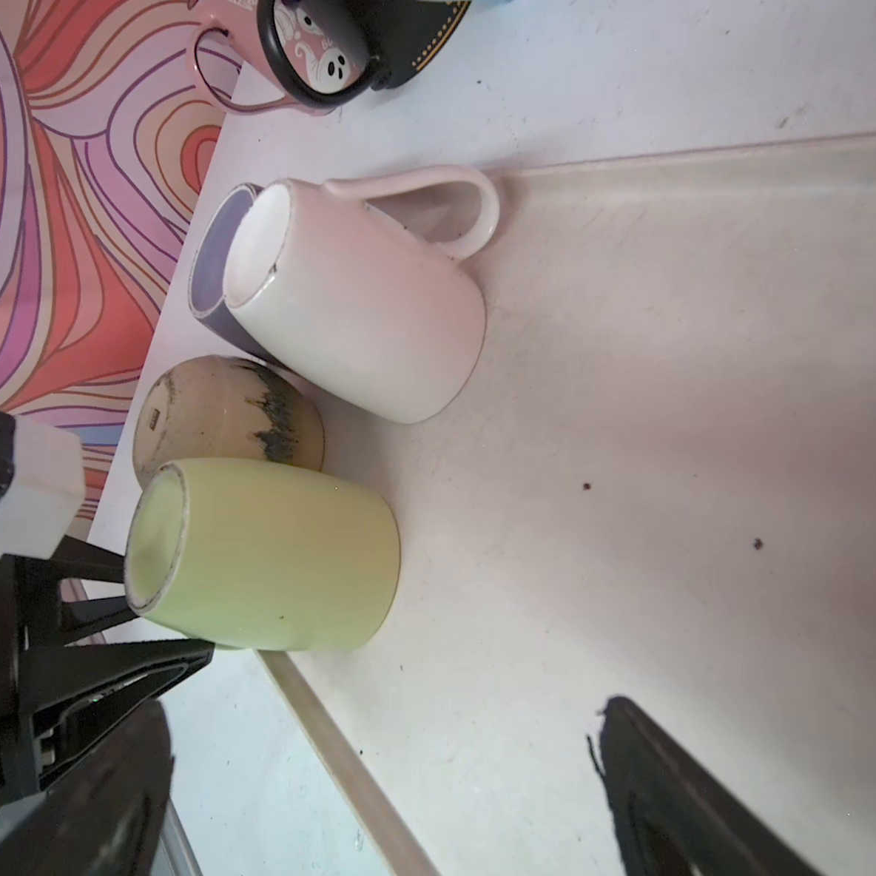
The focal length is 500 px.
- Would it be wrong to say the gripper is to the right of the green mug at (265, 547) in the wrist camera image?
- No.
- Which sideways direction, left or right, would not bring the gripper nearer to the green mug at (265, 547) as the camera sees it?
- Right.
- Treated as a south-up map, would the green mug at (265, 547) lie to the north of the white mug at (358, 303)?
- Yes.
